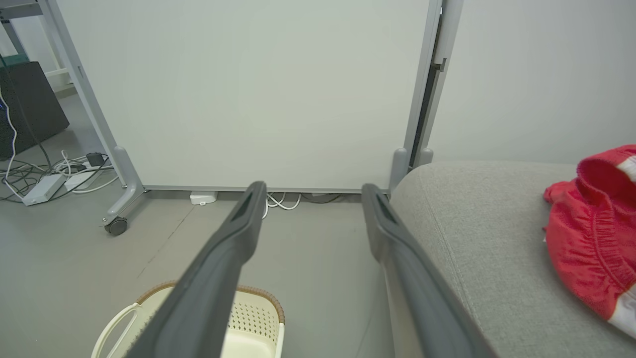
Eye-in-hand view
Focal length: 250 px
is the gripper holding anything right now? no, the jaws are open with nothing between them.
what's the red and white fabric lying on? it's lying on the grey upholstered surface on the right.
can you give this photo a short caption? robot gripper view of an indoor room
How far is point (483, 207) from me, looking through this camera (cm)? Approximately 34.8 cm.
